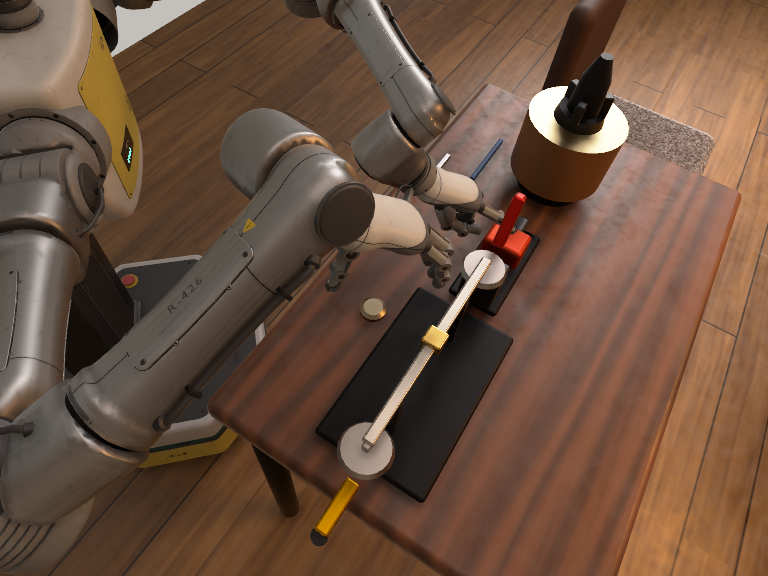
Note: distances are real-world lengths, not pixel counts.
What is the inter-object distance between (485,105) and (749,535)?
4.568ft

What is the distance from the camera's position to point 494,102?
120.4 centimetres

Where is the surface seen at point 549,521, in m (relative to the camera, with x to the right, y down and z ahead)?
(0.223, 0.315, 0.725)

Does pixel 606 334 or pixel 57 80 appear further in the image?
pixel 606 334

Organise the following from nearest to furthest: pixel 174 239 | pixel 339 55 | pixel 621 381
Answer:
1. pixel 621 381
2. pixel 174 239
3. pixel 339 55

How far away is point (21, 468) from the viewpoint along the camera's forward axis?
0.359 m

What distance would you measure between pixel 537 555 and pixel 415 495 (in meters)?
0.174

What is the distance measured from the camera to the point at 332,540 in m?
1.422

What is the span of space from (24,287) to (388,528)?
509 mm

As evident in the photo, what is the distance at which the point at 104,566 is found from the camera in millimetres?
1351

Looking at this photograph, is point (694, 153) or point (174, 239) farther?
point (174, 239)

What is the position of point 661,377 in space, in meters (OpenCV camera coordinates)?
(0.442, 0.142, 0.857)

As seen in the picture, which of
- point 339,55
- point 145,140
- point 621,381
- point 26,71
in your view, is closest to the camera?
point 26,71

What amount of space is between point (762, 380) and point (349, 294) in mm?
1605

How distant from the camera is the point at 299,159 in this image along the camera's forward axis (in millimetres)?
384

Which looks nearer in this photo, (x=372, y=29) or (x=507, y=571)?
(x=507, y=571)

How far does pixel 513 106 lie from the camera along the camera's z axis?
1.201m

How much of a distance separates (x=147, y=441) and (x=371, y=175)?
45.8 cm

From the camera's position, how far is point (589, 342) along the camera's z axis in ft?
2.895

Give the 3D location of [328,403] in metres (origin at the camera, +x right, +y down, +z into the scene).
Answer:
(-0.082, 0.170, 0.793)

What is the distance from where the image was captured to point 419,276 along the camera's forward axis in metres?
0.930

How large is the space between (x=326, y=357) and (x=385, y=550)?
83.2 cm

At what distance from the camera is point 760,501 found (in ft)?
5.121
